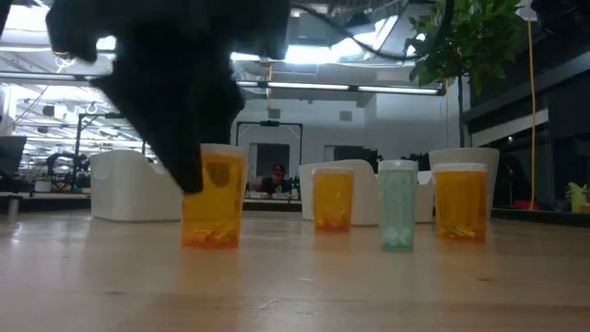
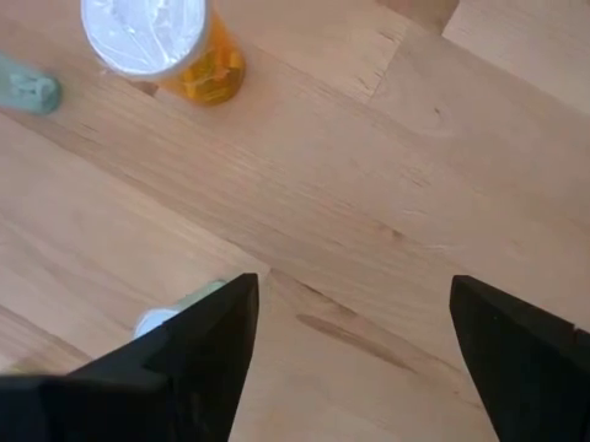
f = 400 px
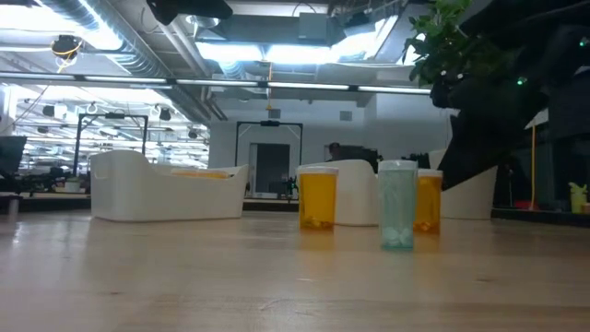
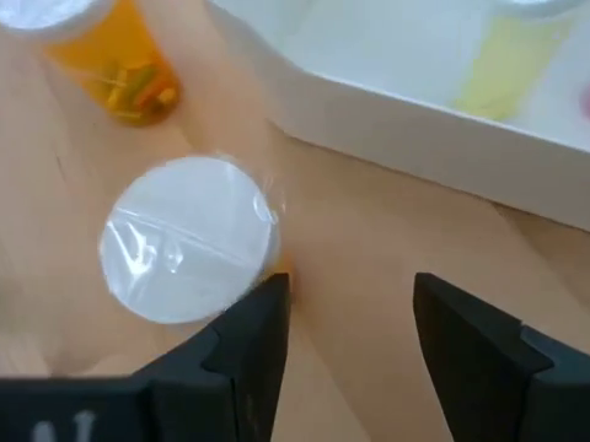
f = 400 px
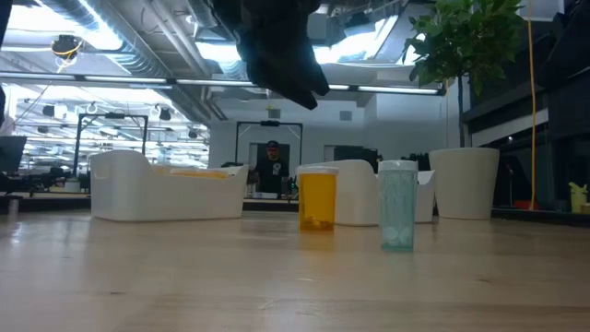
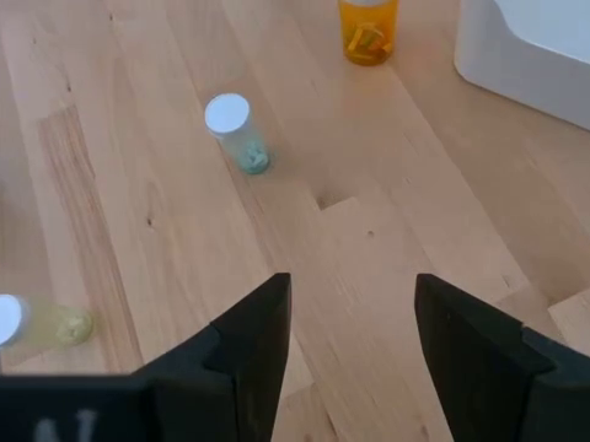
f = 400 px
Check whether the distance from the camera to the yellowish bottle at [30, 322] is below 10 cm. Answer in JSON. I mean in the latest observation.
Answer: {"value": false}
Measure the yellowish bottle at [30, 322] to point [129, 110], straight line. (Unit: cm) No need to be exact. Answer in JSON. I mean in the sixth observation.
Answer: {"value_cm": 17}
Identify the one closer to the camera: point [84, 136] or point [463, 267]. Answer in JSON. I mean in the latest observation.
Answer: {"value": "point [463, 267]"}
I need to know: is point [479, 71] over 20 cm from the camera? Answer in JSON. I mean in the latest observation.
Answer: {"value": true}
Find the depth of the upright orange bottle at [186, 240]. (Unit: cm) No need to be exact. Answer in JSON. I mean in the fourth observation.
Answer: {"value_cm": 10}
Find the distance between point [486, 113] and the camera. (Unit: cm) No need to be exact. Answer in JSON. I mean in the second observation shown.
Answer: {"value_cm": 19}
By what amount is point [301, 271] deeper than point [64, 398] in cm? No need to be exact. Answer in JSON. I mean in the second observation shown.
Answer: {"value_cm": 17}
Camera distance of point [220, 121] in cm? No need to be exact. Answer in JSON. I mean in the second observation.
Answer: {"value_cm": 21}
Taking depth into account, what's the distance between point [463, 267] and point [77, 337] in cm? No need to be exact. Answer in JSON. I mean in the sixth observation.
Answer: {"value_cm": 25}
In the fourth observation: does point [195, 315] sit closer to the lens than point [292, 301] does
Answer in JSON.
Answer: {"value": true}
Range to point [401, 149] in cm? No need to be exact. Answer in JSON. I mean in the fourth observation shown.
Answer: {"value_cm": 15}
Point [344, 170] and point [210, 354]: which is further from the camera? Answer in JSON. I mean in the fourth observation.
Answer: {"value": "point [344, 170]"}
